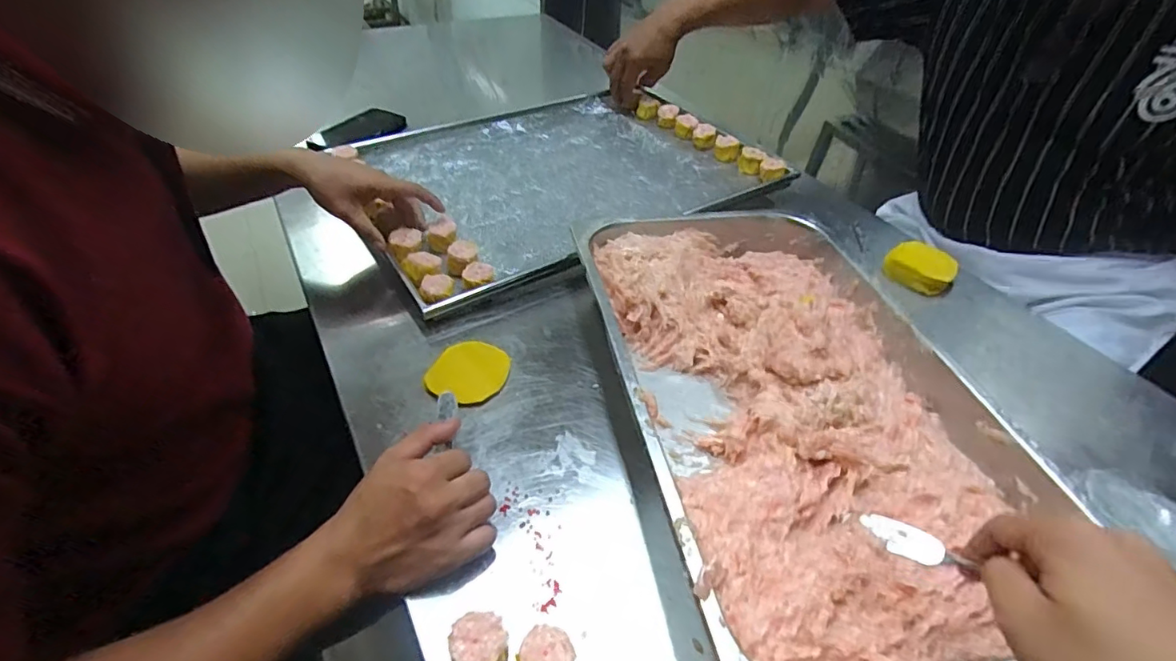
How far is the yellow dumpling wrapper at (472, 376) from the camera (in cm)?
56.4
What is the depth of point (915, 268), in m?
0.715
